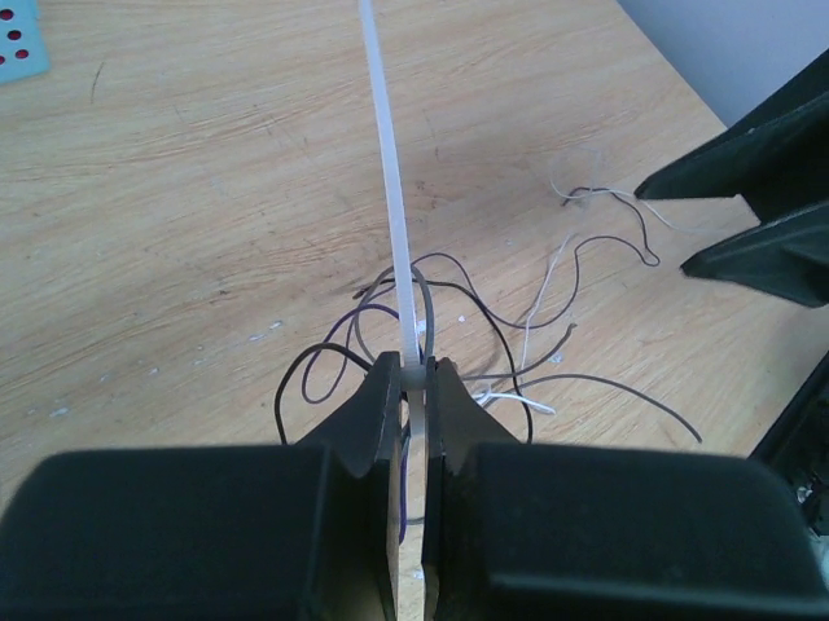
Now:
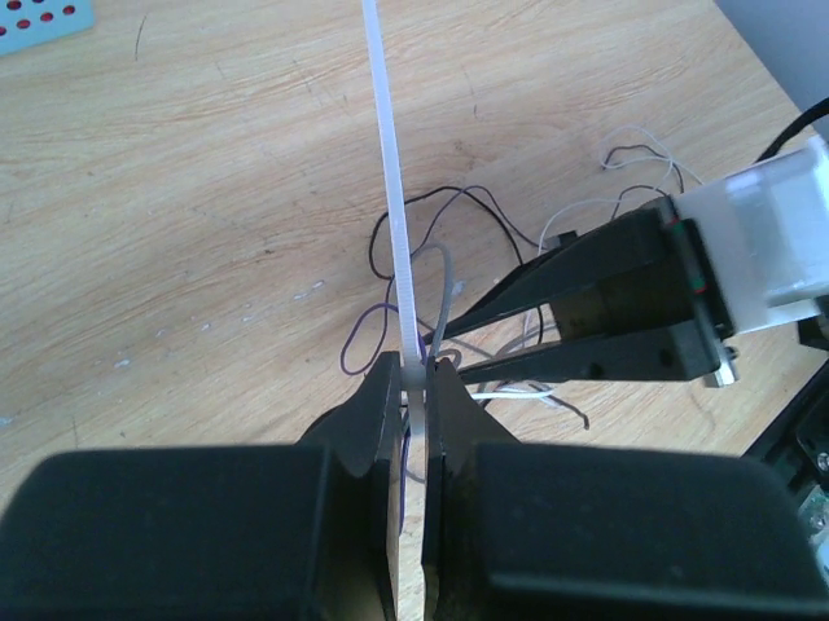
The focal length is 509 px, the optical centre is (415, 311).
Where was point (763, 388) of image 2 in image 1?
[737, 422]
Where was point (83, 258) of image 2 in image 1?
[23, 300]
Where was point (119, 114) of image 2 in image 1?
[71, 155]
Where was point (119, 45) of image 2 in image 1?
[75, 89]
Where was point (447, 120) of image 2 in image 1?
[409, 162]
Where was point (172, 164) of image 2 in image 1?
[125, 205]
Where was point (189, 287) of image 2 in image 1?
[138, 330]
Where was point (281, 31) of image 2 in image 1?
[242, 77]
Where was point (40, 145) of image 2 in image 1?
out of view
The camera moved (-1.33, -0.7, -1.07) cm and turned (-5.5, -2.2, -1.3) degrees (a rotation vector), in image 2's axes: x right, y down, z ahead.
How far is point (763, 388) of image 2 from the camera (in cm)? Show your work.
Same point in image 1: (737, 422)
Lens distortion: small
Without the rotation = (737, 422) rotated by (5.5, 2.2, 1.3) degrees = (757, 381)
Disparity in y = 381 - 388 = -7 px, too small to triangulate
Depth by eye ≈ 45.5 cm
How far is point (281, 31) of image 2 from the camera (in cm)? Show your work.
Same point in image 1: (242, 77)
Lens distortion: small
Without the rotation = (242, 77) rotated by (5.5, 2.2, 1.3) degrees = (261, 14)
Disparity in x = 261 - 281 = -20 px
Pixels from centre = 261 - 415 = -154 px
Depth = (focal length · move right - pixels from centre · move ahead) / disparity = (509 · (-1.33) - (-154) · (-1.07)) / (-20) = (-676.97 - 164.78) / (-20) = -841.75 / (-20) = 42.1 cm
